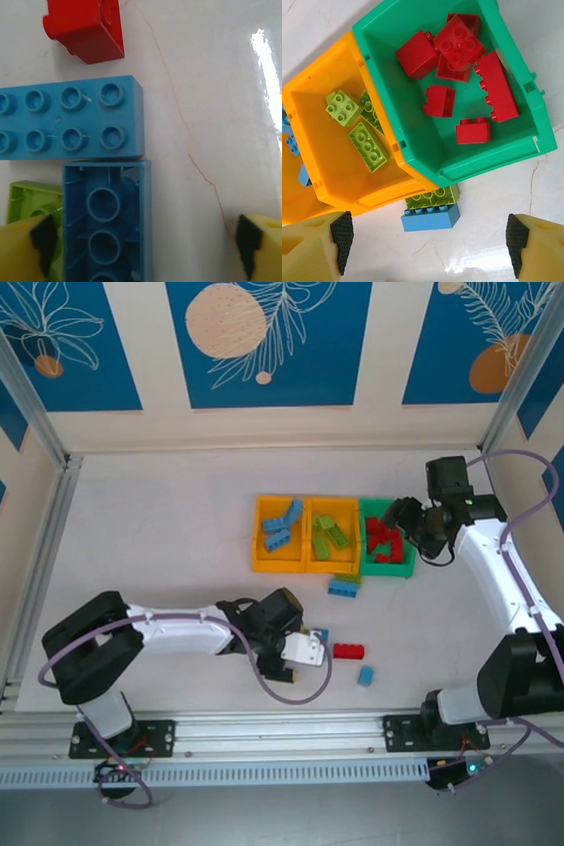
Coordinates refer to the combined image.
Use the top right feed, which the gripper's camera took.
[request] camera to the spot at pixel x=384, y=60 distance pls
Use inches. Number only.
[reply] 9.0
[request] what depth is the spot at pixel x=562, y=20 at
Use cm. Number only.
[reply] 21.2
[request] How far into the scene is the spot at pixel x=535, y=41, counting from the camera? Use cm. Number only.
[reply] 22.4
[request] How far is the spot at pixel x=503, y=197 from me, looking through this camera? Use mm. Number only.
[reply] 254
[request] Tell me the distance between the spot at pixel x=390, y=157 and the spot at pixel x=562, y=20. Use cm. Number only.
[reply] 23.9
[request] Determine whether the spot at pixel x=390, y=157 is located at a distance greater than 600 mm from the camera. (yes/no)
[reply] no
